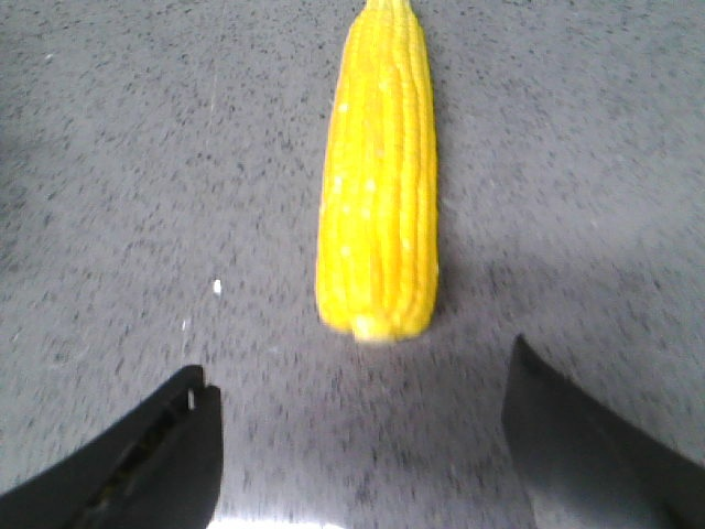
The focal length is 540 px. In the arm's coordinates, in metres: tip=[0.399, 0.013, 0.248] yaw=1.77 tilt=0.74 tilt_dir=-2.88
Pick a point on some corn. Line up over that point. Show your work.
Corn: at (378, 189)
Where the gripper would land: (379, 433)
Offset right in the image ≈ 0.004 m
Offset up in the image ≈ 0.092 m
Image right, in the arm's axes = (cos(yaw), sin(yaw)) = (cos(1.77), sin(1.77)) = (-0.198, 0.980)
Image up, in the arm's axes = (-sin(yaw), cos(yaw)) = (-0.980, -0.198)
Move = offset right × image right + offset up × image up = 0.004 × (-0.198, 0.980) + 0.092 × (-0.980, -0.198) = (-0.091, -0.014) m
Goal = tip + move = (0.399, 0.013) + (-0.091, -0.014) = (0.308, -0.001) m
Length of the move = √((-0.091)² + (-0.014)²) = 0.092 m
Already lined up (within 0.02 m)? 0.092 ≥ 0.02, so no
